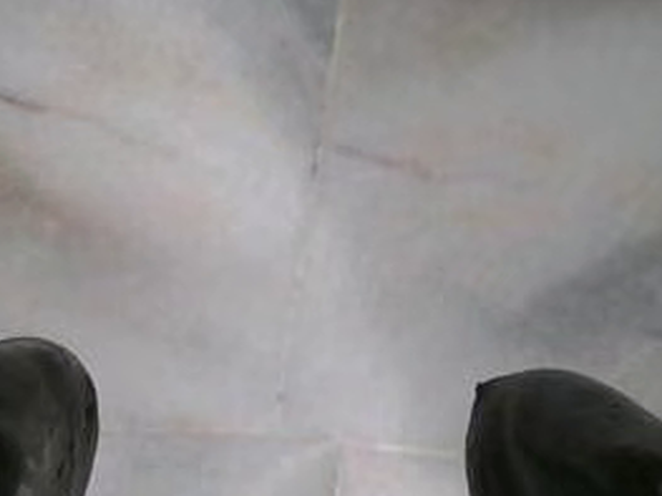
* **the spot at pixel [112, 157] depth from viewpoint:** 62.8 centimetres.
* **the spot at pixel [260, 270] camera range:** 65.7 centimetres.
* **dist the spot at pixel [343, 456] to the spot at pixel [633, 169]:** 27.6 centimetres.
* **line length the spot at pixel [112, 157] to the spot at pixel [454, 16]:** 24.0 centimetres.
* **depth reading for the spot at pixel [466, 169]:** 69.3 centimetres.
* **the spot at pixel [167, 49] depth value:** 63.6 centimetres.
